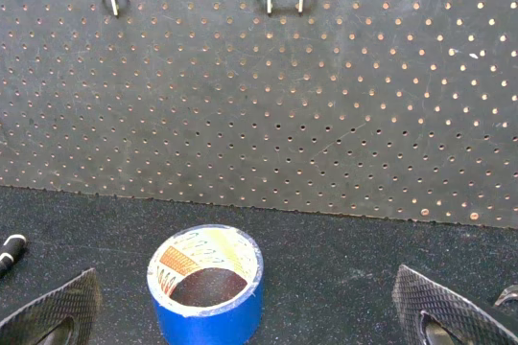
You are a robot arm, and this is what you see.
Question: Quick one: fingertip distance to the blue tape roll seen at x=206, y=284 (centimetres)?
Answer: 20.3

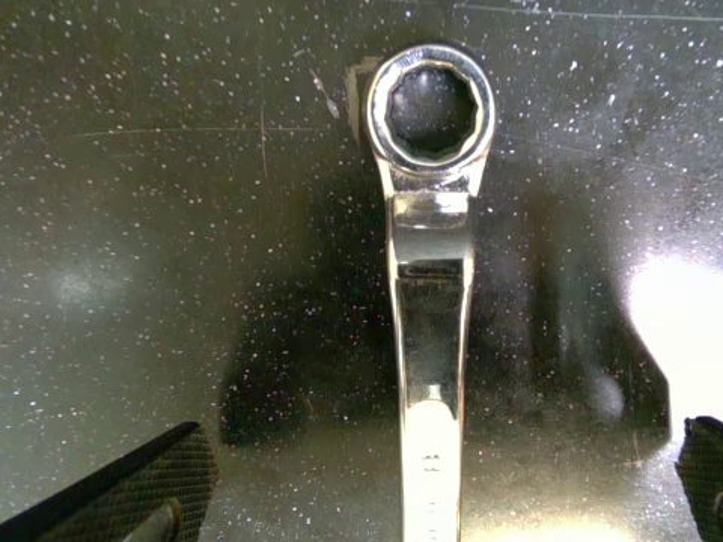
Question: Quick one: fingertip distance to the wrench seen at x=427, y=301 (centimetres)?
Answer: 3.1

